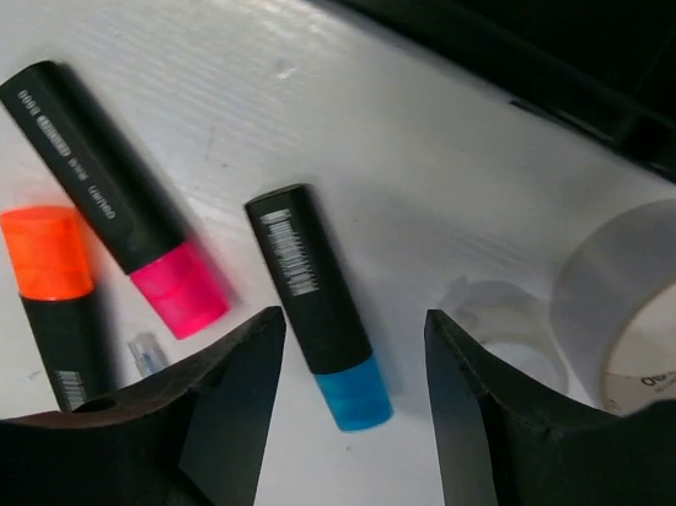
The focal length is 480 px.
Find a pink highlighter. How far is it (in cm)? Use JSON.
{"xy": [112, 190], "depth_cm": 16.5}
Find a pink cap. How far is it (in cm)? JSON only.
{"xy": [178, 285], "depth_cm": 17.7}
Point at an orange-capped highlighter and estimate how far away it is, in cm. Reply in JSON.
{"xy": [42, 236], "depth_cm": 17.2}
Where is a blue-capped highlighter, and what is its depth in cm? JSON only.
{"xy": [293, 240], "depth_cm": 17.2}
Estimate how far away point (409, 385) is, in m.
0.212
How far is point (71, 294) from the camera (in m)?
0.182
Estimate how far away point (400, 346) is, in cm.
20.5
